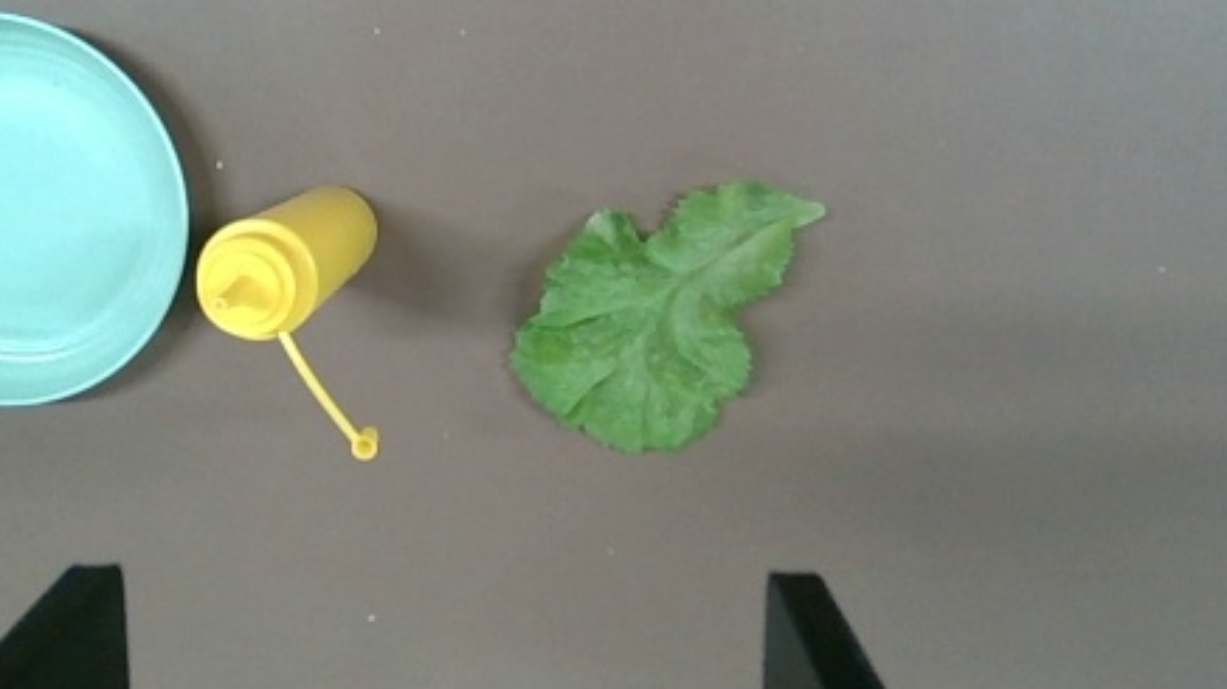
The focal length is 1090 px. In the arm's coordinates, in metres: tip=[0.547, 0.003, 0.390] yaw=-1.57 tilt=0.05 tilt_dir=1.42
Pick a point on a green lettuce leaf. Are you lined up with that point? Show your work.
Green lettuce leaf: pixel (637, 352)
Going straight down, the gripper lands at: (535, 234)
Offset right in the image ≈ 0.051 m
Offset up in the image ≈ -0.059 m
Image right, in the arm's axes = (cos(yaw), sin(yaw)) = (cos(-1.57), sin(-1.57)) = (0.001, -1.000)
Image up, in the arm's axes = (-sin(yaw), cos(yaw)) = (1.000, 0.001)
Move = offset right × image right + offset up × image up = 0.051 × (0.001, -1.000) + (-0.059) × (1.000, 0.001) = (-0.059, -0.051) m
Goal = tip + move = (0.547, 0.003) + (-0.059, -0.051) = (0.488, -0.048) m
Distance to move = √((-0.059)² + (-0.051)²) = 0.078 m
Lined up (within 0.02 m)? 0.078 ≥ 0.02, so no
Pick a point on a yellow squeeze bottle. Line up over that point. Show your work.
Yellow squeeze bottle: pixel (274, 265)
Going straight down, the gripper lands at: (535, 234)
Offset right in the image ≈ -0.093 m
Offset up in the image ≈ 0.010 m (measured in the arm's xy plane; from this camera angle, the point appears below the landing spot)
Image right, in the arm's axes = (cos(yaw), sin(yaw)) = (cos(-1.57), sin(-1.57)) = (0.001, -1.000)
Image up, in the arm's axes = (-sin(yaw), cos(yaw)) = (1.000, 0.001)
Move = offset right × image right + offset up × image up = -0.093 × (0.001, -1.000) + 0.010 × (1.000, 0.001) = (0.010, 0.093) m
Goal = tip + move = (0.547, 0.003) + (0.010, 0.093) = (0.557, 0.096) m
Distance to move = √(0.010² + 0.093²) = 0.094 m
Lined up before moving (within 0.02 m)? 0.094 ≥ 0.02, so no
